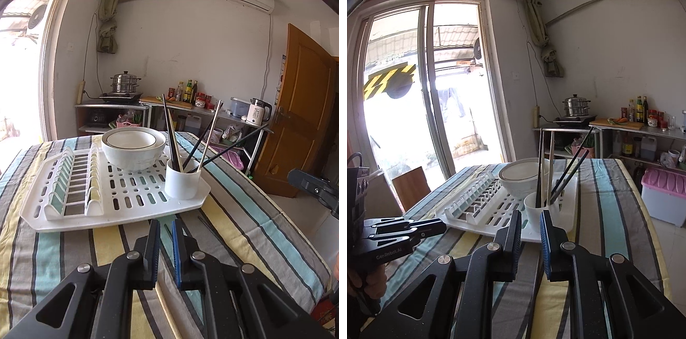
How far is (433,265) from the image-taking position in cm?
6.0

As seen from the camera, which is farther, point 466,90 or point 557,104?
point 466,90

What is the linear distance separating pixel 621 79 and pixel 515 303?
1789 mm

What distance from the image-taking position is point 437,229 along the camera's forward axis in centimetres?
18.9

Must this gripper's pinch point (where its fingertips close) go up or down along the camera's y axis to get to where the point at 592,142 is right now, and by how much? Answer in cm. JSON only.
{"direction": "up", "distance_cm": 28.0}

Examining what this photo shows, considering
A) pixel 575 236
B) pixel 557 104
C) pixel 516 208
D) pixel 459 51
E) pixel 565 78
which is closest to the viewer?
pixel 575 236

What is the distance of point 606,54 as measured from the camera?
1.138 metres

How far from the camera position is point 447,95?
2.655 metres

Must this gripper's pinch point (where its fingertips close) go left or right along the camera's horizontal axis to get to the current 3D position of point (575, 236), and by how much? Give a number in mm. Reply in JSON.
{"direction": "right", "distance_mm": 104}

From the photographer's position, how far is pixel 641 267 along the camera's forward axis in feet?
0.543

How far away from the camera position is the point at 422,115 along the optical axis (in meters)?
1.136

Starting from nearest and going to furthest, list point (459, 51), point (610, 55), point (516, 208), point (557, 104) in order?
point (516, 208) → point (610, 55) → point (557, 104) → point (459, 51)

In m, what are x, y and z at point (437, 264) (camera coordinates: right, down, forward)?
(-0.040, 0.046, 0.062)

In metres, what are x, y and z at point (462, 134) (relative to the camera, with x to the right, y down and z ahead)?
(-1.090, -0.701, 3.065)

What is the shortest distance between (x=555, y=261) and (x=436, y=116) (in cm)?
138.6

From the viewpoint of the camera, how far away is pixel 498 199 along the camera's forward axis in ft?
1.520

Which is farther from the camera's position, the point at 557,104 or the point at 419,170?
the point at 557,104

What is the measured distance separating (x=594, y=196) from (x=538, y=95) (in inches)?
60.04

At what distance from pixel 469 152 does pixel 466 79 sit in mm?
1571

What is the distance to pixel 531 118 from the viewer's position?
1.644 meters

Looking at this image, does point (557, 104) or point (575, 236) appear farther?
point (557, 104)

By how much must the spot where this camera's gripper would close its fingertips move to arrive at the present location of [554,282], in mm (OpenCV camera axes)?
(46, 138, 74)

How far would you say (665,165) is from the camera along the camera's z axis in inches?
37.12

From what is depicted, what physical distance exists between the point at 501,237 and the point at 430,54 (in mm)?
1537

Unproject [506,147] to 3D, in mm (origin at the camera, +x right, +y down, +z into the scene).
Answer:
(-103, -229, 1660)

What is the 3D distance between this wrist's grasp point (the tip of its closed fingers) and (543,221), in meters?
0.026

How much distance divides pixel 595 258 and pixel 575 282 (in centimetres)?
2.3
